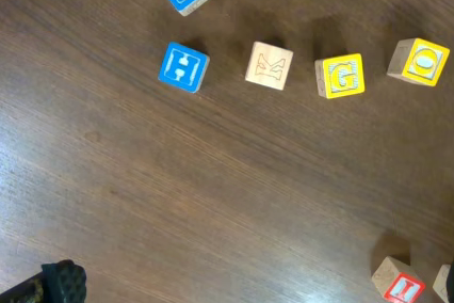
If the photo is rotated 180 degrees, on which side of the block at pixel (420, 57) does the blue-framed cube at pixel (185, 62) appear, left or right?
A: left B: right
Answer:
B
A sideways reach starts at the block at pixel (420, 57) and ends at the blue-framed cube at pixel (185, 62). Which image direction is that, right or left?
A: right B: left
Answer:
B
